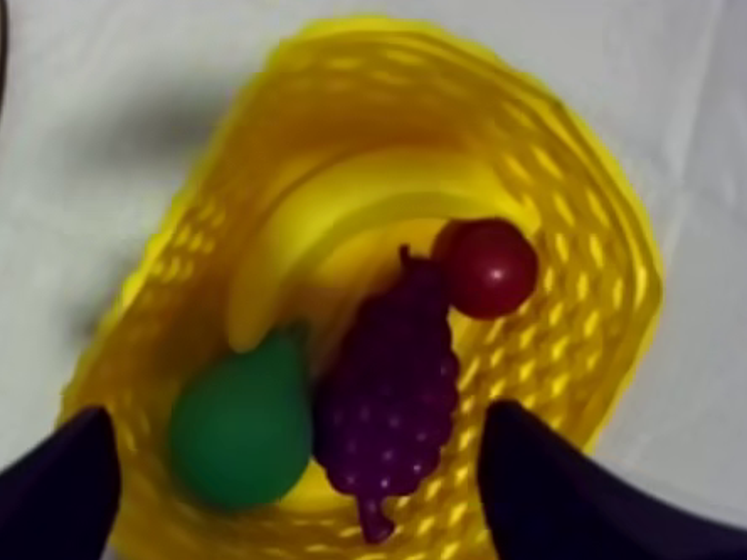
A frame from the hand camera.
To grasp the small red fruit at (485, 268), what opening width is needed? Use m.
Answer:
0.042 m
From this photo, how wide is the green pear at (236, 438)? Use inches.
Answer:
2.3 in
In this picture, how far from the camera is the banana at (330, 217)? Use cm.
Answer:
27.9 cm
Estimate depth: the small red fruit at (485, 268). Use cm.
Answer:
28.4 cm
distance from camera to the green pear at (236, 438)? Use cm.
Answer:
24.4 cm
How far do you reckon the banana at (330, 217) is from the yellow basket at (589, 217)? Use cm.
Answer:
11.0 cm
